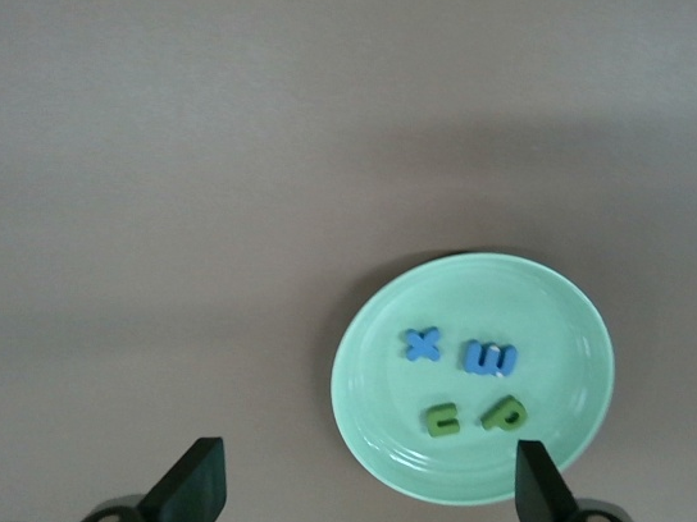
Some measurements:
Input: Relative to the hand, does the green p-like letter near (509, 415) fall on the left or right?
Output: right
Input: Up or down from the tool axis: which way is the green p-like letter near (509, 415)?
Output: down
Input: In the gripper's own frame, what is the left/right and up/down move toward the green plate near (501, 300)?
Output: 82 millimeters right, then 31 millimeters up
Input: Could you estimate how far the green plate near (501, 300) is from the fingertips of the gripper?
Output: 213 millimeters
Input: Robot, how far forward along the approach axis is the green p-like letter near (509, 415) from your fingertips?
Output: 216 millimeters
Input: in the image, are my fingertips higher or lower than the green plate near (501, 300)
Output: lower
